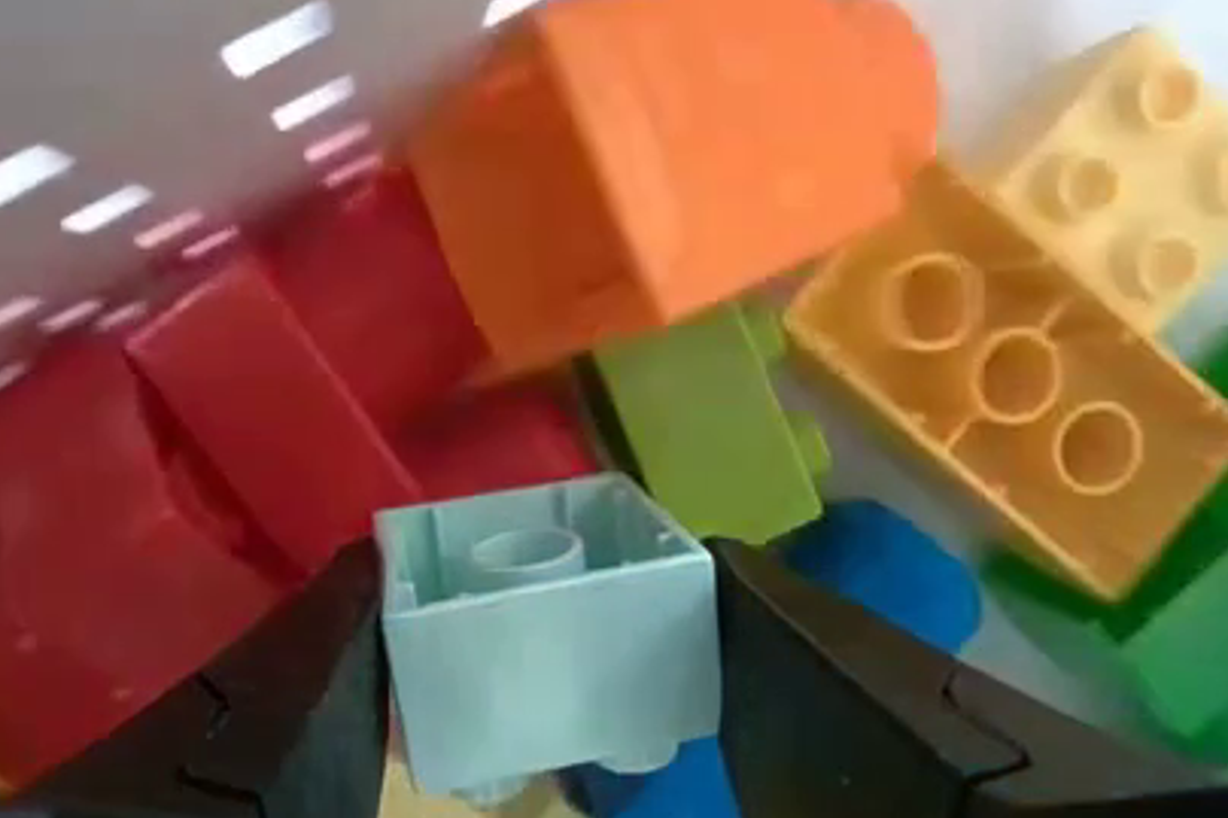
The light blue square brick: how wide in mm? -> The light blue square brick measures 31 millimeters across.
